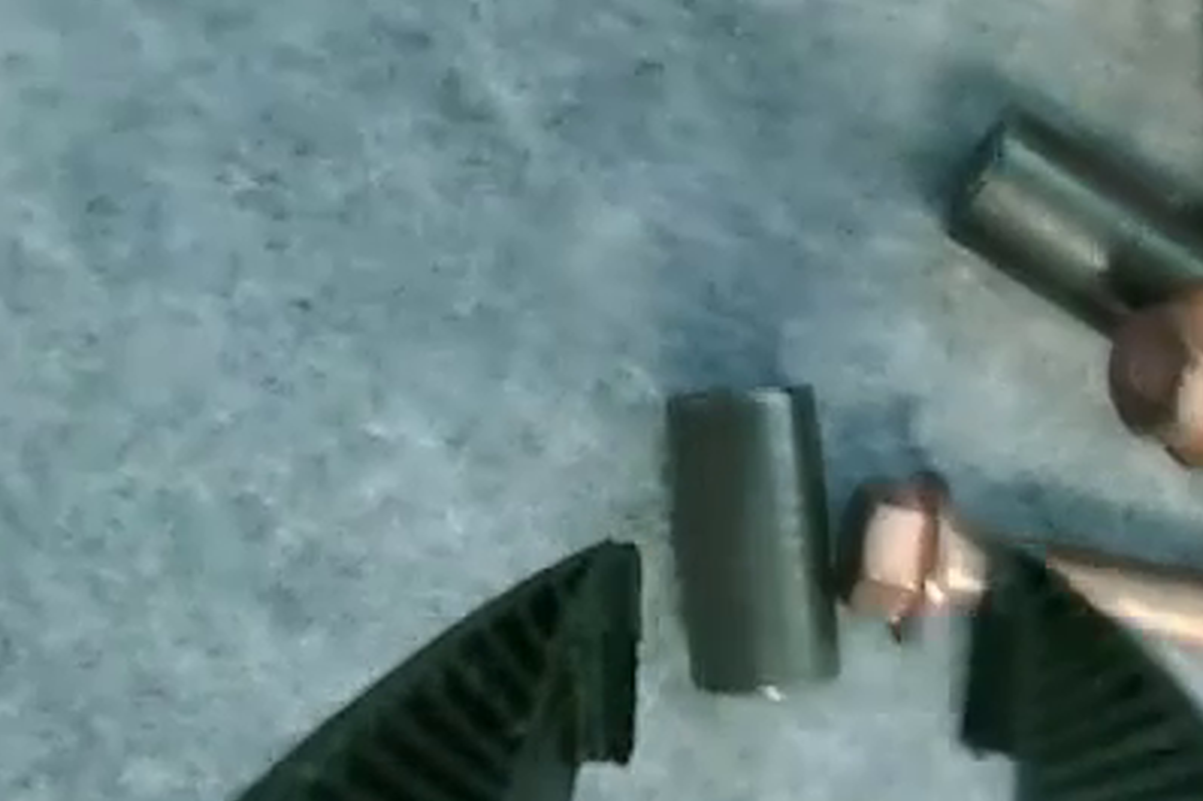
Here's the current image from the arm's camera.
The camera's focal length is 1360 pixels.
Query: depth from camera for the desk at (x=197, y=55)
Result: ~0.16 m
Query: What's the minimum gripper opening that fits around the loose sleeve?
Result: ~0.02 m
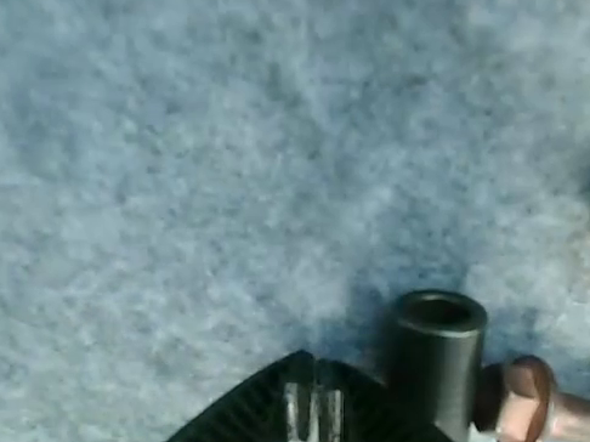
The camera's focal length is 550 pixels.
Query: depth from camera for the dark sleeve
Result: ~0.10 m
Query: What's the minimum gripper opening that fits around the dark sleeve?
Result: ~0.02 m
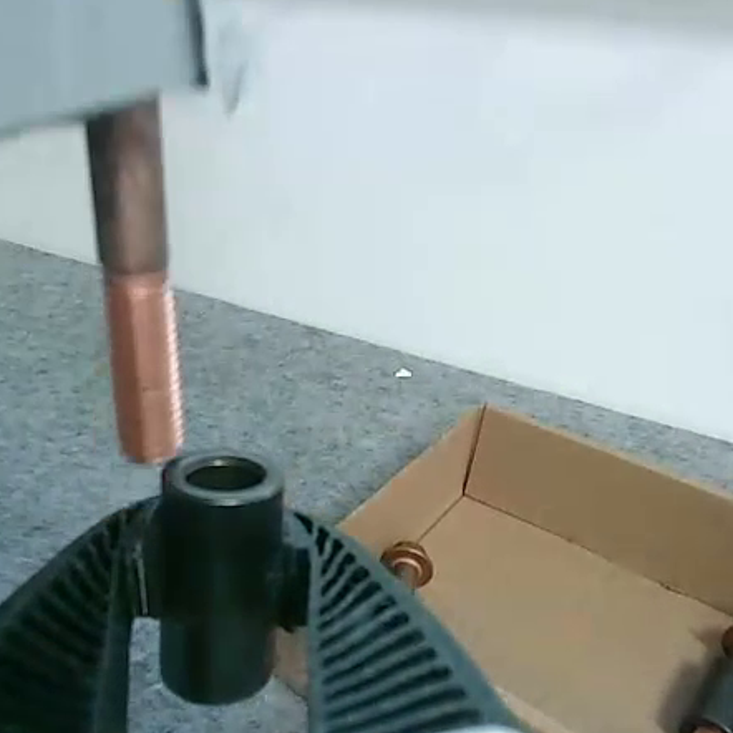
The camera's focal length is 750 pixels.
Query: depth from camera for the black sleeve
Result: ~0.11 m
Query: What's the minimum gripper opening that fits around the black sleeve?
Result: ~0.02 m
